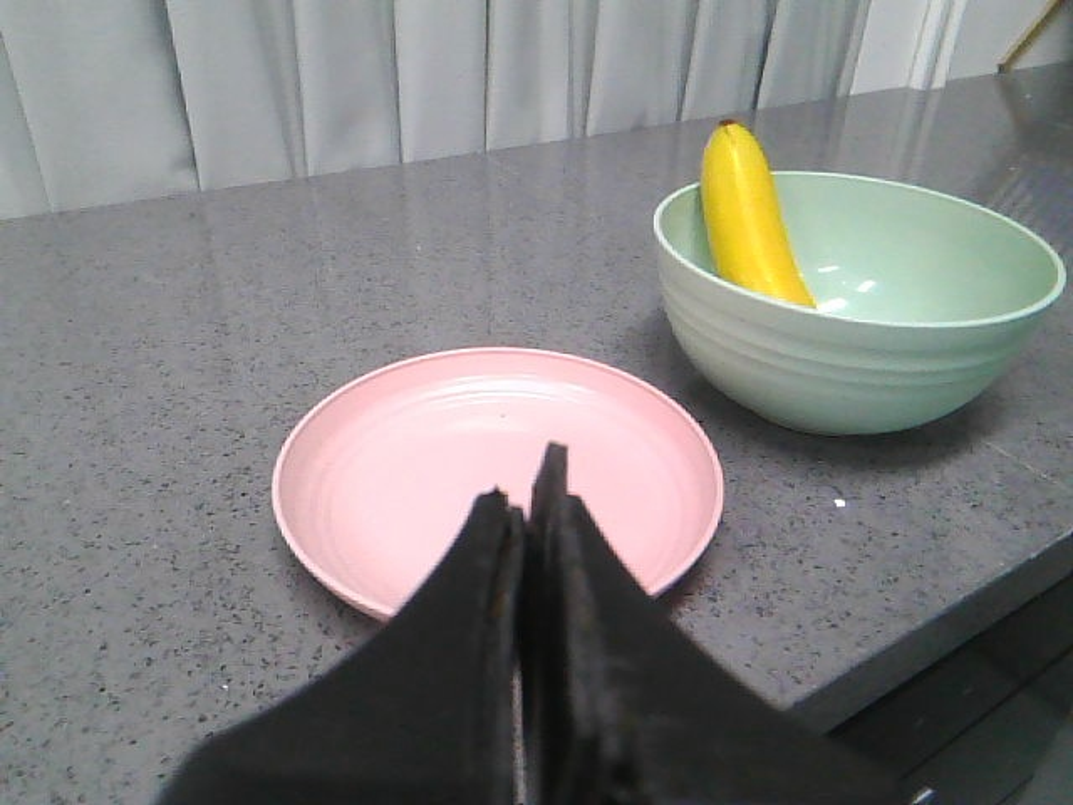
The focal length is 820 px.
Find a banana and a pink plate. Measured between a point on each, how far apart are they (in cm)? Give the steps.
Banana: at (740, 200), depth ≈ 44.8 cm
Pink plate: at (381, 470), depth ≈ 38.5 cm
Offset across the image ≈ 23.0 cm
Depth offset = 44.8 - 38.5 = 6.3 cm
Distance = sqrt(offset across the image^2 + depth offset^2) = sqrt(23.0^2 + 6.3^2) = 23.8 cm
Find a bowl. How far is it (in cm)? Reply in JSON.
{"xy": [933, 289], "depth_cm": 47.0}
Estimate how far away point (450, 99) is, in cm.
80.6
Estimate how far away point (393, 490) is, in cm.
37.5
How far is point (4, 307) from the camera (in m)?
0.529
